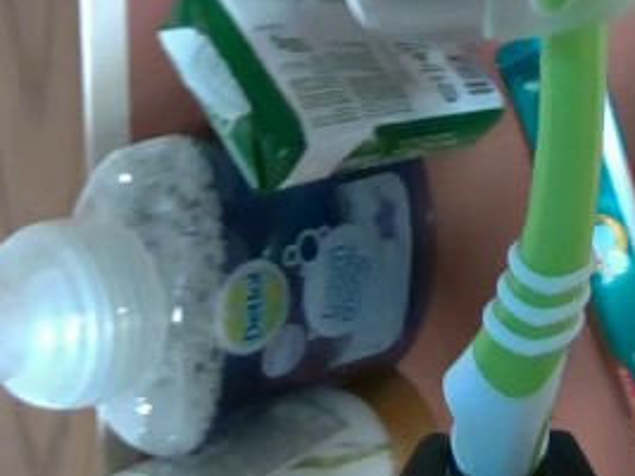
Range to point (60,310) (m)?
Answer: ~0.172 metres.
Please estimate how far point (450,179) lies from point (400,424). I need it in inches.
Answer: ~3.2 inches.
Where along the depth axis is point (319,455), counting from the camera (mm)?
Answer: ~229 millimetres.
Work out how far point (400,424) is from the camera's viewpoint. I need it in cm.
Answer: ~25.6 centimetres.
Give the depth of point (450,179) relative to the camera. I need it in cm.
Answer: ~25.1 centimetres.
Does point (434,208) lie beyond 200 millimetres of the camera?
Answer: Yes.
